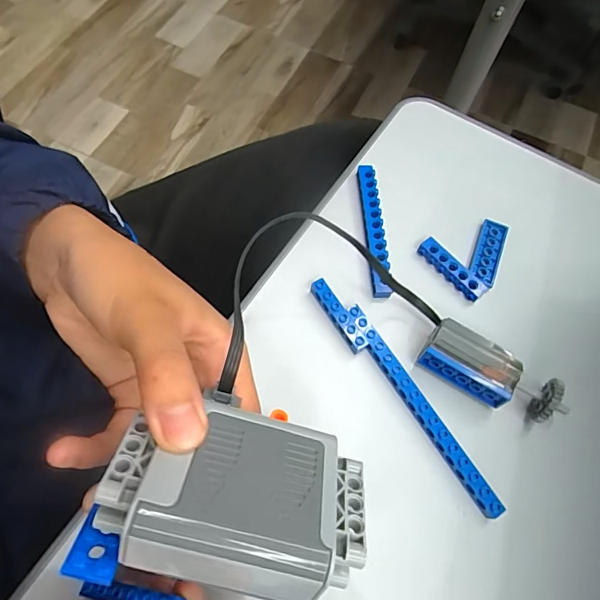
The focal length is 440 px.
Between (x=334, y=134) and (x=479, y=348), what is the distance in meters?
0.227

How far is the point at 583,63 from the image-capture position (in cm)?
109.3

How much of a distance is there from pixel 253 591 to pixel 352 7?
152.3cm

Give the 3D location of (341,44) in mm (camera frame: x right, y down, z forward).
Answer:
(122, -752, 1307)

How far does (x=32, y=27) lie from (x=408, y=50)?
1051 mm

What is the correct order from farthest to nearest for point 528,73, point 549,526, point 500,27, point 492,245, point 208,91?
point 528,73 → point 208,91 → point 500,27 → point 492,245 → point 549,526

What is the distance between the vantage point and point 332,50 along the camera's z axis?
4.348 feet

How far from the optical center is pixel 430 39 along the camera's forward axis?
1.172 metres

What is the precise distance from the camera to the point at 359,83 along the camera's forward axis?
1268mm

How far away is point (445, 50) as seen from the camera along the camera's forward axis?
1151 mm

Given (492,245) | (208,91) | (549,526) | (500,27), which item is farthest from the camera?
(208,91)

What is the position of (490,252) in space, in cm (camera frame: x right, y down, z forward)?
(11.9, -3.0, 27.9)

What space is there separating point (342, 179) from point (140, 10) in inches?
53.65

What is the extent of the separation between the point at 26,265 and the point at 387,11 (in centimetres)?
136.4

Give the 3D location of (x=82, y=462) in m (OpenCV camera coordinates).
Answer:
(-0.082, 0.061, 0.168)

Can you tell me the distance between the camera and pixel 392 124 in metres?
0.351

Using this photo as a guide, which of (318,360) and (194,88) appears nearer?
(318,360)

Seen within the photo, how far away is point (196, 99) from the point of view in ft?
3.810

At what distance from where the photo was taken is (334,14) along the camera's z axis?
1.337m

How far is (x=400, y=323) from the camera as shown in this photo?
261mm

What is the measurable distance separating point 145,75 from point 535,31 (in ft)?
3.472

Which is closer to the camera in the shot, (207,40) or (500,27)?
(500,27)

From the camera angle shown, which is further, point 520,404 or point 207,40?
point 207,40
